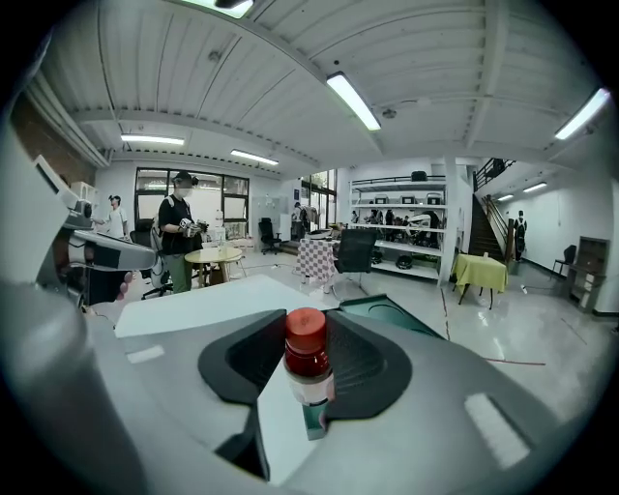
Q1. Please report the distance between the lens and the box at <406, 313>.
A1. Close to 28 centimetres.

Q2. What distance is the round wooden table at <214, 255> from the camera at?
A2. 133 centimetres or so.

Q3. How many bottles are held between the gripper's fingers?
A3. Just one

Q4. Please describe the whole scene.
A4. A gripper is holding a small bottle above a white surface in a large, bright indoor workspace. Behind it are tables, office chairs, a set of white shelves and a staircase, with a few people around the room. Long lights hang from a white ceiling.

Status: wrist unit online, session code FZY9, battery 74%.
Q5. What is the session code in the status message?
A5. The session code is FZY9.

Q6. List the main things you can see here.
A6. Bottle, gripper, tables, chairs, shelves, people, stairs, ceiling lights

